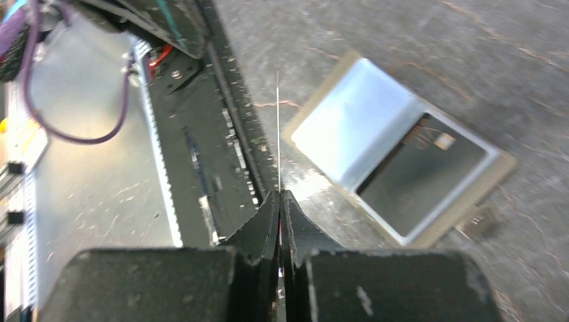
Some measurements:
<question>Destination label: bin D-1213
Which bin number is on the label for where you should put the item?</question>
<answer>D-1213</answer>
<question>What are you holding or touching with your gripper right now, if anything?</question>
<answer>A very thin object, seen as a narrow upright line, seems to be held between the black fingers.</answer>
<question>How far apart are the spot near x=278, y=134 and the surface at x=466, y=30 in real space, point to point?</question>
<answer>18.5 cm</answer>
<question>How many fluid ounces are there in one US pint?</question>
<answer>16 fluid ounces</answer>
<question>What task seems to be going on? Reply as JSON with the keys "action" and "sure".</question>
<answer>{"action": "moving a thin object held in the gripper", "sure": false}</answer>
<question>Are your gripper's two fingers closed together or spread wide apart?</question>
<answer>Closed together</answer>
